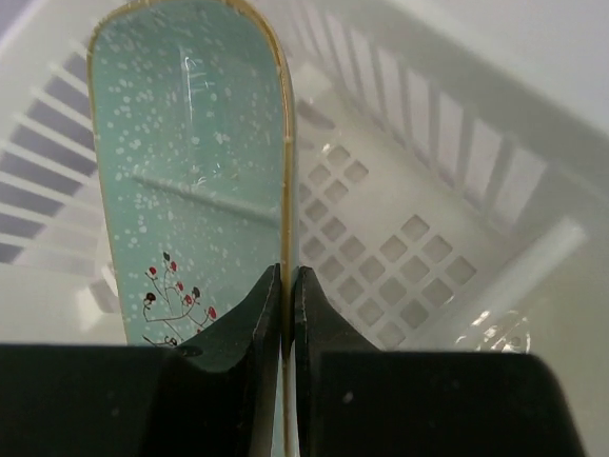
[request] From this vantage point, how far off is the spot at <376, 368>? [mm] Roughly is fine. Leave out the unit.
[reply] 33
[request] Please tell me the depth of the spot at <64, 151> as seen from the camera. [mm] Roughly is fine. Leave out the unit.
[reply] 307
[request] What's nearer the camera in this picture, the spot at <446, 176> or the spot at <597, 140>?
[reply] spot at <597, 140>
